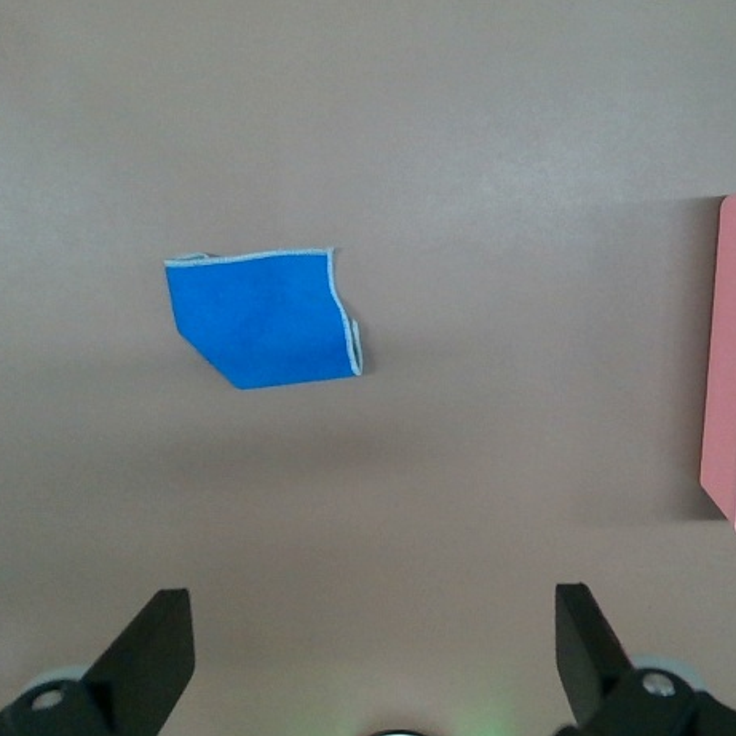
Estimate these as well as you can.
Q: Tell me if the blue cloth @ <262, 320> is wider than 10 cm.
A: Yes.
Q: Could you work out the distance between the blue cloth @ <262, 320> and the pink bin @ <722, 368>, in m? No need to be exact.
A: Approx. 0.45 m.
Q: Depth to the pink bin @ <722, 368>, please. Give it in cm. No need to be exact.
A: Approx. 58 cm.
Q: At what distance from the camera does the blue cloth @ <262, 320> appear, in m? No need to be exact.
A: Approx. 0.62 m.
